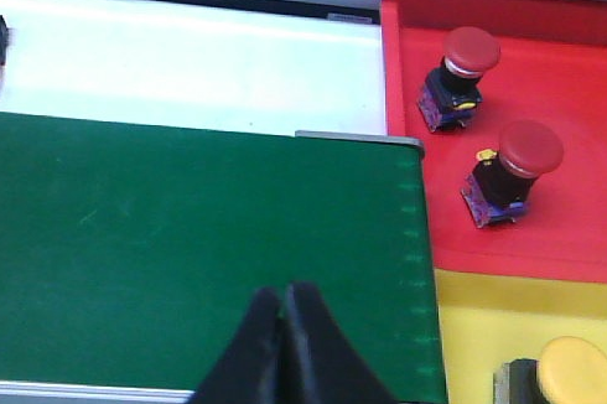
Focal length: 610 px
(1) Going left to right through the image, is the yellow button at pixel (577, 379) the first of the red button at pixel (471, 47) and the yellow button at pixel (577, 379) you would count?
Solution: no
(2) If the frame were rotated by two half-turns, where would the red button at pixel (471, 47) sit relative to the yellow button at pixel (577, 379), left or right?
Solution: left
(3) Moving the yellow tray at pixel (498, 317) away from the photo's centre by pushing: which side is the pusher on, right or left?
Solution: left
